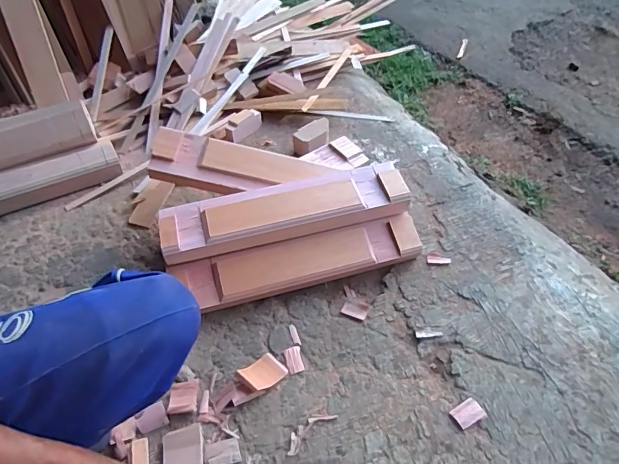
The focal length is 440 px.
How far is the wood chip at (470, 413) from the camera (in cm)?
71.4
